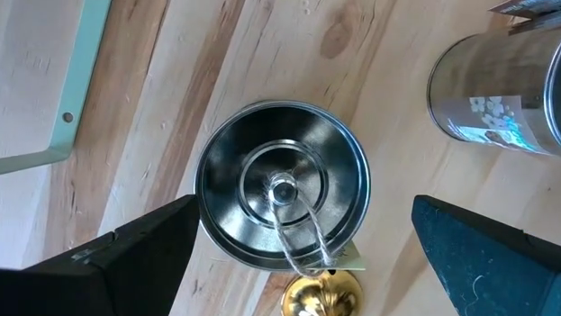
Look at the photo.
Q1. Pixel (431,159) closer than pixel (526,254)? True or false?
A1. False

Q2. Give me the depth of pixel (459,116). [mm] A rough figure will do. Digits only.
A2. 188

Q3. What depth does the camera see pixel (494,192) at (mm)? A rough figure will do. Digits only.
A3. 234

